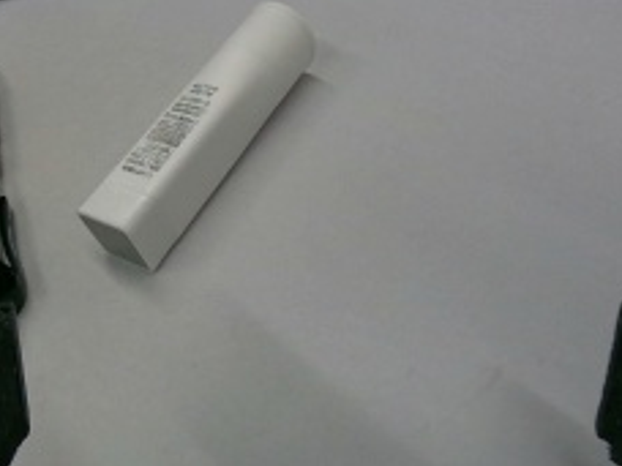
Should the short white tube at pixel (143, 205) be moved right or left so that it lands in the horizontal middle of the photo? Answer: Right.
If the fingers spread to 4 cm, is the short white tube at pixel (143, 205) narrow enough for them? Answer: Yes.
